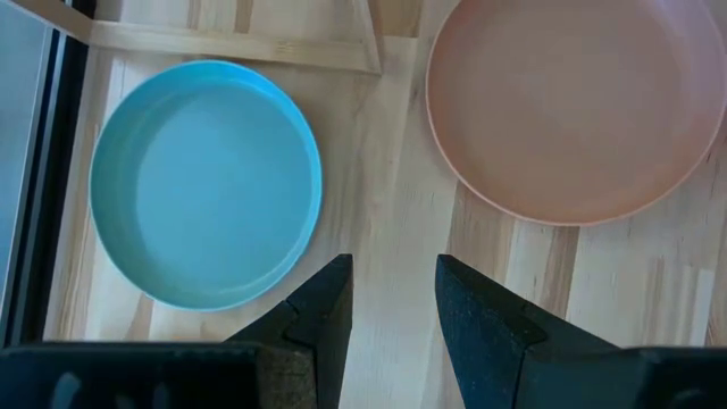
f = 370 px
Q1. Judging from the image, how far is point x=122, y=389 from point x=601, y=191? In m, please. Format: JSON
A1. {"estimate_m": 0.285}

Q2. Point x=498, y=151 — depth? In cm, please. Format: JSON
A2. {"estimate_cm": 26.1}

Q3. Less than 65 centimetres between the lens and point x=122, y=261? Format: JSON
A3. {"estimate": true}

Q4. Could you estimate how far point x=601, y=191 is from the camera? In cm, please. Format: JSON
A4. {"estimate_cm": 25.1}

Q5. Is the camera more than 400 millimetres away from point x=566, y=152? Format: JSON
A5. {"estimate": false}

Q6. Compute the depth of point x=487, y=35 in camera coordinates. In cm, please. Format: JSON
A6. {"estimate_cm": 26.4}

